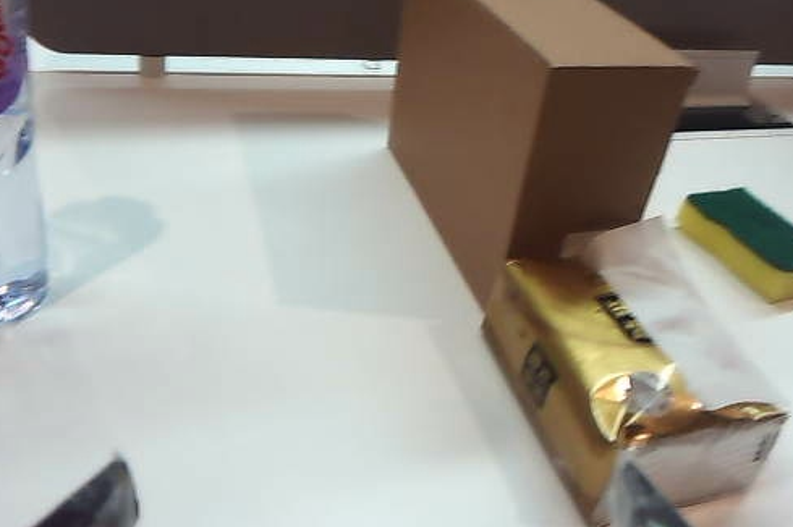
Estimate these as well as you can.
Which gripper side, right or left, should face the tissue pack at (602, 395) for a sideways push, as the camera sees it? right
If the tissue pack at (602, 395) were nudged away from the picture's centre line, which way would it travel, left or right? right
